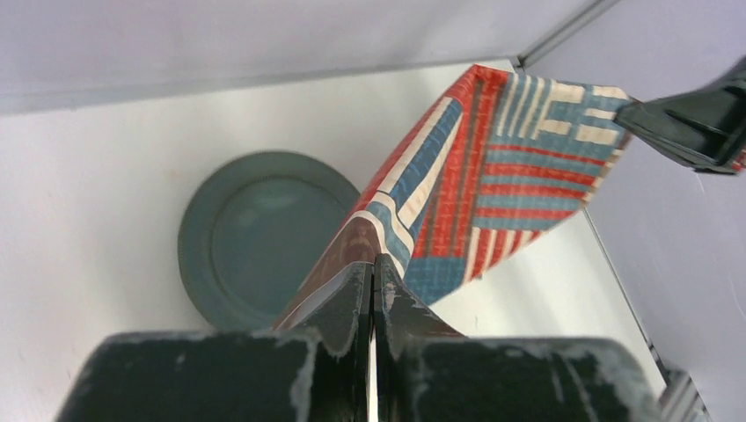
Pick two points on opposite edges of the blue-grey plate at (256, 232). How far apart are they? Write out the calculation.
Actual span ≈ 20.4 cm
Opposite edges: (199, 312), (304, 154)
Span in pixels = √((304 − 199)² + (312 − 154)²) = 190 px
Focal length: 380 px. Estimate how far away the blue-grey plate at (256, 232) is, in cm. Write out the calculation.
Distance = focal length × actual span / span in pixels = 380 × 20.4 / 190 = 40.8 cm
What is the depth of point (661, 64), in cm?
64.3
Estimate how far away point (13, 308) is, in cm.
30.3
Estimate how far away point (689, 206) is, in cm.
67.2
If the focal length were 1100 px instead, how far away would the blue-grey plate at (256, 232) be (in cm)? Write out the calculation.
Distance = focal length × actual span / span in pixels = 1100 × 20.4 / 190 = 118.1 cm
